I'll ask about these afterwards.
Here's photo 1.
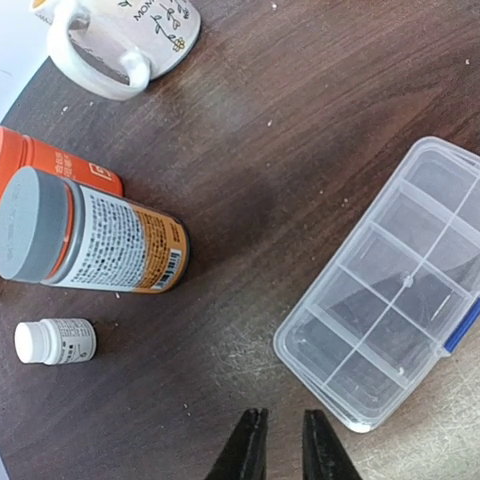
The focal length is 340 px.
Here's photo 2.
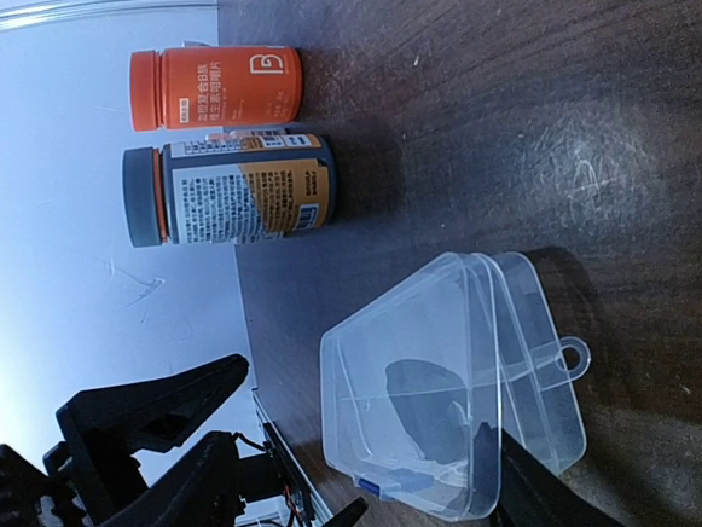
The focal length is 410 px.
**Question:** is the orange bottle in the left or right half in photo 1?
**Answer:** left

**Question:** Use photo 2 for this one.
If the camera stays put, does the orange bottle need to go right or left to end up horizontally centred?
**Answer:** right

